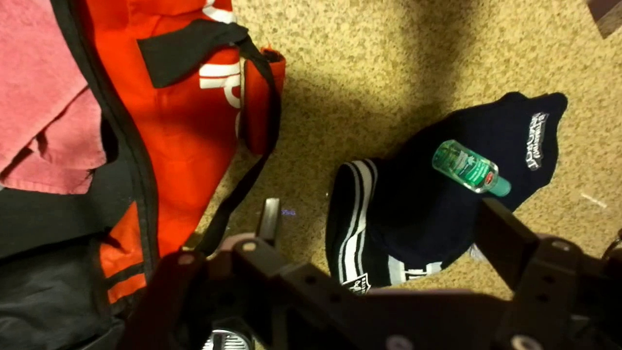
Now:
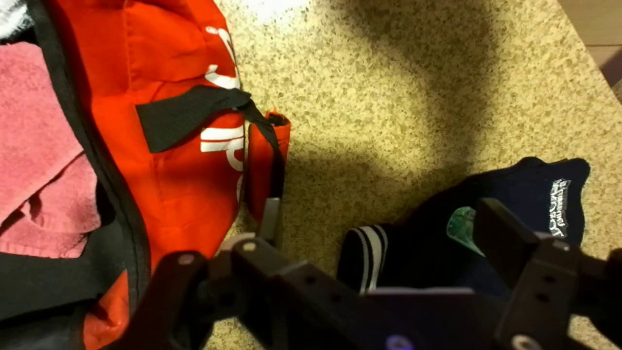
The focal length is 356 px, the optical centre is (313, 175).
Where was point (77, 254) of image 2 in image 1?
[85, 191]
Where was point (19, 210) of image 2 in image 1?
[27, 147]
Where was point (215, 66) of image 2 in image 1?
[212, 0]
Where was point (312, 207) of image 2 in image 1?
[307, 143]
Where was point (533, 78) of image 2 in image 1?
[522, 12]
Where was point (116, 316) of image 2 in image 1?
[129, 245]
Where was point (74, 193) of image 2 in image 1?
[80, 130]
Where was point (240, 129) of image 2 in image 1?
[236, 65]
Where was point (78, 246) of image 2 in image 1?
[85, 183]
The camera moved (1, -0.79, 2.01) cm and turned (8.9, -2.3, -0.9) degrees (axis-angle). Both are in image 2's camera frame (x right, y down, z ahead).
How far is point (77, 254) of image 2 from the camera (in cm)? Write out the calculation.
Match in image 1: (85, 191)
Lens distortion: small
Corrected for the turn = (85, 191) rotated by (-8.9, 2.3, 0.9) degrees = (100, 243)
Parallax in x = 100 - 77 = 23 px
Pixels from centre = 100 - 313 = -213 px
Depth = (focal length * move right - pixels from centre * move ahead) / parallax = (356 * 1 - (-213) * 2.01) / 23 = (356 - (-428.13)) / 23 = 784.13 / 23 = 34.1 cm
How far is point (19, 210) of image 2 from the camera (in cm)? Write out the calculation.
Match in image 1: (27, 147)
Lens distortion: small
Corrected for the turn = (27, 147) rotated by (-8.9, 2.3, 0.9) degrees = (50, 198)
Parallax in x = 50 - 19 = 31 px
Pixels from centre = 50 - 313 = -263 px
Depth = (focal length * move right - pixels from centre * move ahead) / parallax = (356 * 1 - (-263) * 2.01) / 31 = (356 - (-528.63)) / 31 = 884.63 / 31 = 28.5 cm
